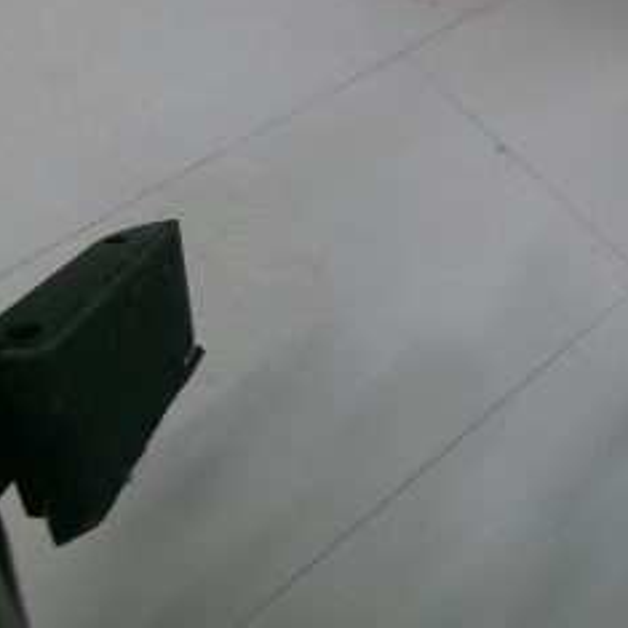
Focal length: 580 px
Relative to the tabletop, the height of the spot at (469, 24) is 0 centimetres.
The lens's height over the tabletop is 12 centimetres.
